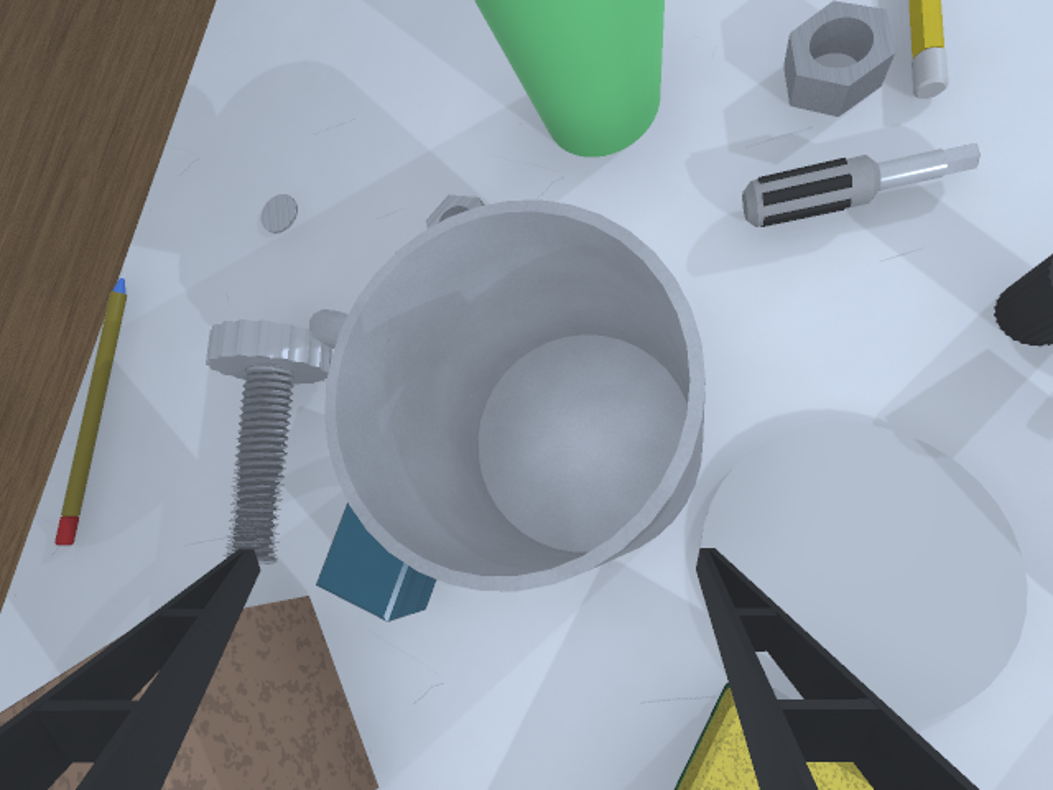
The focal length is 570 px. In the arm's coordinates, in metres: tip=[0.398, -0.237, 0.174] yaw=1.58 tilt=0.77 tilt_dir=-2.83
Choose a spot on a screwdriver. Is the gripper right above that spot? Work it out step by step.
Screwdriver: pixel (844, 183)
Spot straight below the gripper: (578, 541)
Offset right in the image ≈ 0.098 m
Offset up in the image ≈ 0.120 m
Image right, in the arm's axes = (cos(yaw), sin(yaw)) = (cos(1.58), sin(1.58)) = (-0.009, 1.000)
Image up, in the arm's axes = (-sin(yaw), cos(yaw)) = (-1.000, -0.009)
Move = offset right * image right + offset up * image up = 0.098 * (-0.009, 1.000) + 0.120 * (-1.000, -0.009) = (-0.121, 0.097) m
Target = tip + move = (0.398, -0.237) + (-0.121, 0.097) = (0.277, -0.140) m
Length of the move = sqrt((-0.121)^2 + 0.097^2) = 0.155 m
Lined up (within 0.02 m)? 0.155 >= 0.02, so no
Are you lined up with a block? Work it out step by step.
Block: pixel (372, 573)
Spot straight below the gripper: (578, 541)
Offset right in the image ≈ -0.068 m
Offset up in the image ≈ -0.010 m
Image right, in the arm's axes = (cos(yaw), sin(yaw)) = (cos(1.58), sin(1.58)) = (-0.009, 1.000)
Image up, in the arm's axes = (-sin(yaw), cos(yaw)) = (-1.000, -0.009)
Move = offset right * image right + offset up * image up = -0.068 * (-0.009, 1.000) + (-0.010) * (-1.000, -0.009) = (0.011, -0.068) m
Target = tip + move = (0.398, -0.237) + (0.011, -0.068) = (0.409, -0.305) m
Length of the move = sqrt(0.011^2 + (-0.068)^2) = 0.069 m
Lined up (within 0.02 m)? 0.069 >= 0.02, so no
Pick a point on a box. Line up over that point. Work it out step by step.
Box: pixel (262, 713)
Spot straight below the gripper: (578, 541)
Offset right in the image ≈ -0.100 m
Offset up in the image ≈ -0.054 m
Image right, in the arm's axes = (cos(yaw), sin(yaw)) = (cos(1.58), sin(1.58)) = (-0.009, 1.000)
Image up, in the arm's axes = (-sin(yaw), cos(yaw)) = (-1.000, -0.009)
Move = offset right * image right + offset up * image up = -0.100 * (-0.009, 1.000) + (-0.054) * (-1.000, -0.009) = (0.055, -0.100) m
Target = tip + move = (0.398, -0.237) + (0.055, -0.100) = (0.453, -0.337) m
Length of the move = sqrt(0.055^2 + (-0.100)^2) = 0.114 m
Lined up before the move (within 0.02 m)? 0.114 >= 0.02, so no
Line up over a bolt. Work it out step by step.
Bolt: pixel (264, 413)
Spot straight below the gripper: (578, 541)
Offset right in the image ≈ -0.124 m
Offset up in the image ≈ 0.050 m
Image right, in the arm's axes = (cos(yaw), sin(yaw)) = (cos(1.58), sin(1.58)) = (-0.009, 1.000)
Image up, in the arm's axes = (-sin(yaw), cos(yaw)) = (-1.000, -0.009)
Move = offset right * image right + offset up * image up = -0.124 * (-0.009, 1.000) + 0.050 * (-1.000, -0.009) = (-0.049, -0.124) m
Target = tip + move = (0.398, -0.237) + (-0.049, -0.124) = (0.349, -0.361) m
Length of the move = sqrt((-0.049)^2 + (-0.124)^2) = 0.133 m
Lined up before the move (within 0.02 m)? 0.133 >= 0.02, so no
